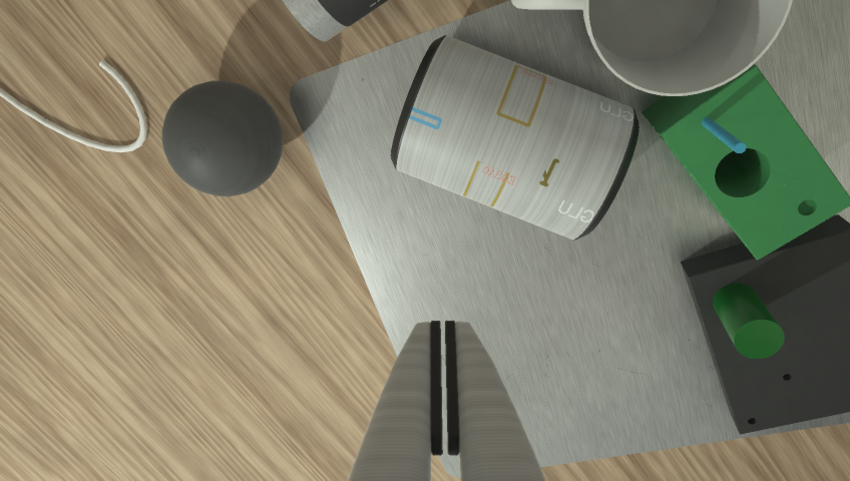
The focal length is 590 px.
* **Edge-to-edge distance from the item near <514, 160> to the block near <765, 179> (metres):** 0.008 m
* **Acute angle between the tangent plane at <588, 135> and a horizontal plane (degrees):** 35°
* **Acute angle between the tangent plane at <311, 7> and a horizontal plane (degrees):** 27°
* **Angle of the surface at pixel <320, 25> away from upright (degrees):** 39°
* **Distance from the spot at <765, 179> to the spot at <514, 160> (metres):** 0.120 m
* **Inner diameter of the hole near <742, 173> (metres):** 0.024 m
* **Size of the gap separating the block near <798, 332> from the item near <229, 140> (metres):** 0.247 m
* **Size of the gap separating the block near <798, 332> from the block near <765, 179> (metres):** 0.017 m
